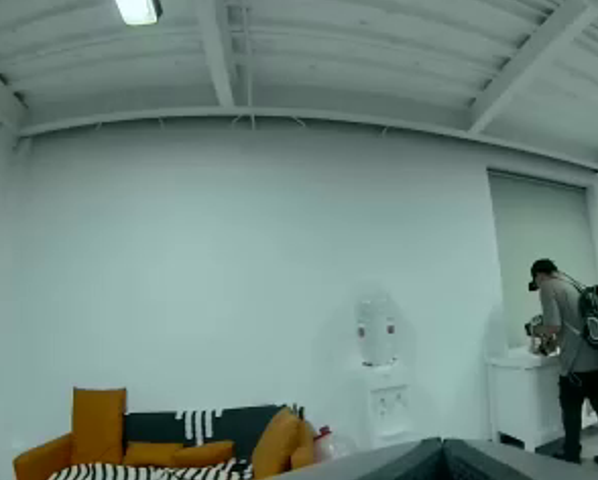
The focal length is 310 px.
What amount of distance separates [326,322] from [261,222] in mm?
876

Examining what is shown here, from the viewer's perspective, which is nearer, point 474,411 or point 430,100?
point 474,411

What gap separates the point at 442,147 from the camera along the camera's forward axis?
8.572 ft

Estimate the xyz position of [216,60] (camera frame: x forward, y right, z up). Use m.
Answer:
(2.047, -0.594, 1.143)

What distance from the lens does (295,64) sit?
7.540 feet

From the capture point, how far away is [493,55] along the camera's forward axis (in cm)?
185.7

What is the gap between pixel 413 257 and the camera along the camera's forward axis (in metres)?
2.334

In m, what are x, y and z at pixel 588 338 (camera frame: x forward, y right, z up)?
(1.234, 1.720, -0.578)

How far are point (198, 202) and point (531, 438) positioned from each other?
304.7 centimetres

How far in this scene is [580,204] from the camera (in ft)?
8.487

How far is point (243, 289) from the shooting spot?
7.598 ft

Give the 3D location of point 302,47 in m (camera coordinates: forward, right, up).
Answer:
(2.149, -0.067, 1.339)

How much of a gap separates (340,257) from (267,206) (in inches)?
26.39

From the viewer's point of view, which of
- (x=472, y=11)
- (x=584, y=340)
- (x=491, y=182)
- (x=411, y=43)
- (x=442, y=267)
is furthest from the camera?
(x=491, y=182)

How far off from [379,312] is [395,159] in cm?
134.5

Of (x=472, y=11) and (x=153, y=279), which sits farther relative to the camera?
(x=153, y=279)

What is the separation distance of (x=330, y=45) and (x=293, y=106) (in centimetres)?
54.0

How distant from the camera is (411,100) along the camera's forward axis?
2508 millimetres

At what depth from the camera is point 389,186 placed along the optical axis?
2.504m

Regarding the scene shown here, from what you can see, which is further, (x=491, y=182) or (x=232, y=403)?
(x=491, y=182)

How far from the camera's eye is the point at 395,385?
1813 mm

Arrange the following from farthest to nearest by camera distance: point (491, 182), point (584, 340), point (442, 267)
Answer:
point (491, 182), point (442, 267), point (584, 340)

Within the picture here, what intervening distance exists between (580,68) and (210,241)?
10.356 ft
